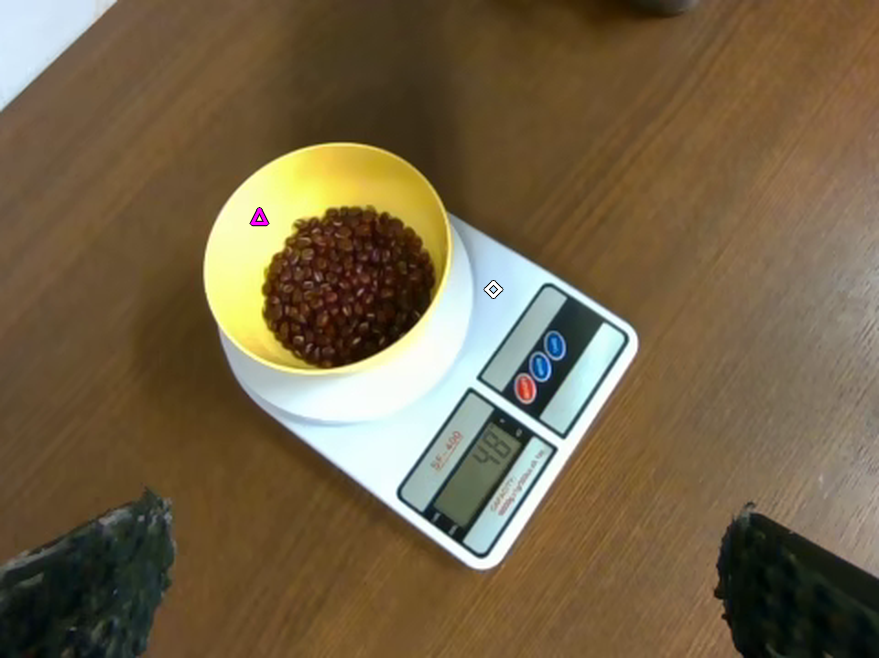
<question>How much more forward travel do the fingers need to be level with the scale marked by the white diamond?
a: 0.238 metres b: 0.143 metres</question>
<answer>a</answer>
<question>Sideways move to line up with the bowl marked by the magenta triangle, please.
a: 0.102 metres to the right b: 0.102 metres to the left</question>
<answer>b</answer>
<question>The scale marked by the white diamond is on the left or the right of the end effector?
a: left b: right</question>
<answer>b</answer>
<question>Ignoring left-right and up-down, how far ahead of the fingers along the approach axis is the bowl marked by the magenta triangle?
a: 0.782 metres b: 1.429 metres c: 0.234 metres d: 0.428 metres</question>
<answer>c</answer>
